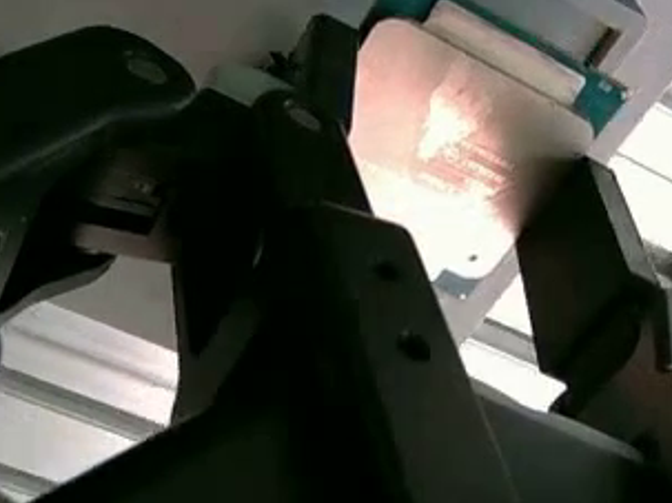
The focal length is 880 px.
Prompt: From the camera's viewpoint, is the cpu located at (449, 127) closer in than the spot at pixel (158, 69)?
Response: no

Prompt: Please report the distance between the lens and the spot at pixel (140, 249). (in m)
Response: The spot at pixel (140, 249) sits about 0.109 m away.

Prompt: Which one is farther, camera-wise: the spot at pixel (475, 83) or the spot at pixel (291, 116)?
Response: The spot at pixel (475, 83) is deeper.

Prompt: Please determine whether the spot at pixel (431, 198) is closer to the camera than the spot at pixel (655, 424).
Response: no

Prompt: Depth to the spot at pixel (271, 145), please. (in m)
Response: About 0.102 m.

